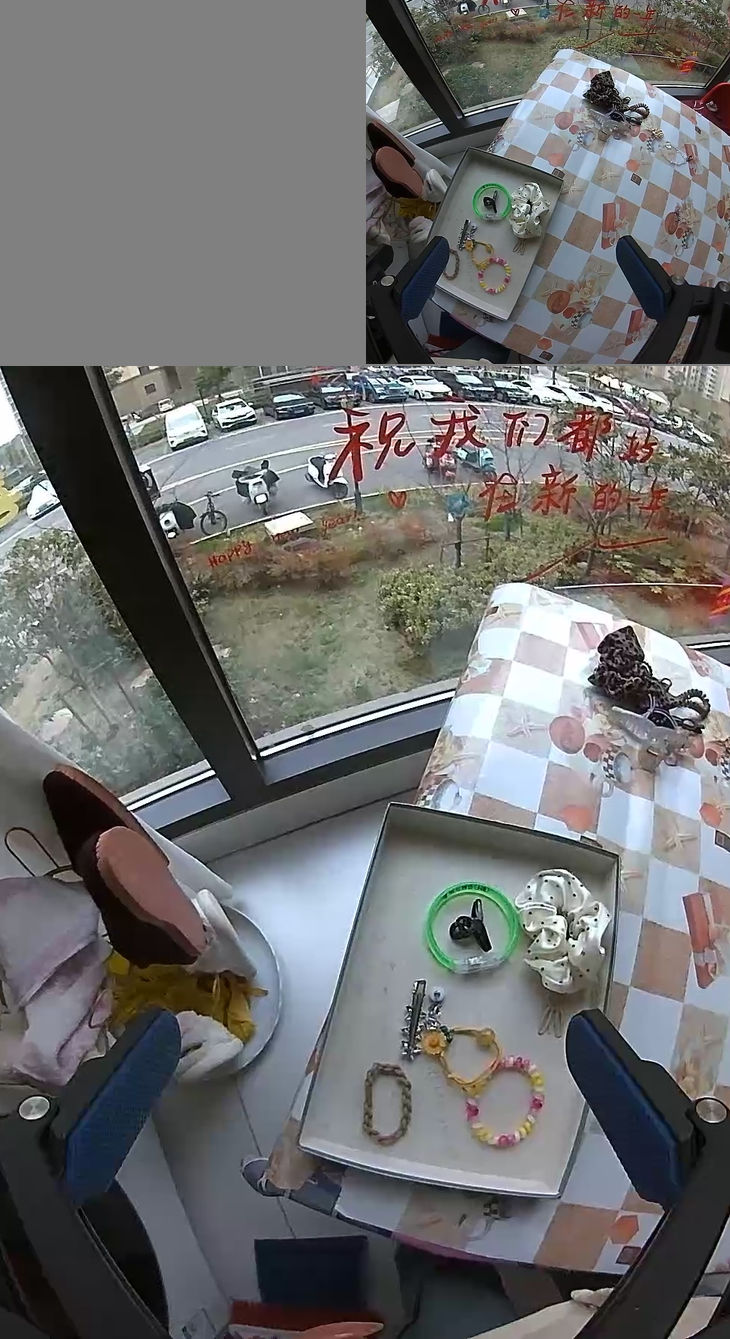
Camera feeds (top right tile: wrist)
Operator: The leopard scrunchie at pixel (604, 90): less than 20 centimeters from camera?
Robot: no
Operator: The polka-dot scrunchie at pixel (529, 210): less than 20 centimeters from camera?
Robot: no
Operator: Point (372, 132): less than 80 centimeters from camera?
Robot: yes
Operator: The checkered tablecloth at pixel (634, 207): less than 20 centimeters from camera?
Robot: no
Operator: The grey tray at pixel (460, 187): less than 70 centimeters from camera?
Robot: yes
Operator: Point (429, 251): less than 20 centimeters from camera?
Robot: yes
